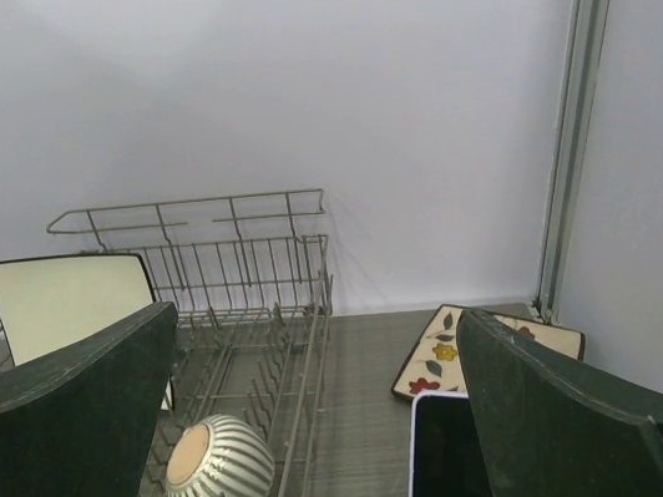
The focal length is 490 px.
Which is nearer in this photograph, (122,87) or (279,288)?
(122,87)

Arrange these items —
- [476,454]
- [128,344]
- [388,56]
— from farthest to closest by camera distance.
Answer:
[388,56], [476,454], [128,344]

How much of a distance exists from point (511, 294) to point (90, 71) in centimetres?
73.4

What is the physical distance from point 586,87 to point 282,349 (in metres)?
0.555

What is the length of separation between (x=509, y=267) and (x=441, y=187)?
7.36 inches

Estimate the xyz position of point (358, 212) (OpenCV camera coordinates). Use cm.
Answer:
(4.1, -5.6, 76.4)

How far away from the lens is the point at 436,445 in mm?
397

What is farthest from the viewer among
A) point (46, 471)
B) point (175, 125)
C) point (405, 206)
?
point (405, 206)

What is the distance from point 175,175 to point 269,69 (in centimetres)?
21.6

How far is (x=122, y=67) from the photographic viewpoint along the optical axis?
66.6 cm

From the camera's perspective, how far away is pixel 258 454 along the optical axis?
1.492ft

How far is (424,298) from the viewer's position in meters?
0.837

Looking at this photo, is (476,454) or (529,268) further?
(529,268)

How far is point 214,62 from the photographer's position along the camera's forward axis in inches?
26.05

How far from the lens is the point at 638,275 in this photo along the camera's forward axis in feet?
1.803

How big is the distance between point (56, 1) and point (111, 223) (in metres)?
0.318

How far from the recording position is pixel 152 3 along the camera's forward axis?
0.627m

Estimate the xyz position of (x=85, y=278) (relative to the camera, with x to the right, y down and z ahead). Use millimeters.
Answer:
(-294, 36, 574)

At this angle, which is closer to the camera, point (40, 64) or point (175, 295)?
point (40, 64)

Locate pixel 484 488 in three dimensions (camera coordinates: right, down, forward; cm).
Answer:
(12.1, 19.1, 38.3)

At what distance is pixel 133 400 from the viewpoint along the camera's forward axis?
116mm

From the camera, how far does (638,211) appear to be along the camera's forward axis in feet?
1.788

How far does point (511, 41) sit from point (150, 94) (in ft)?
1.619
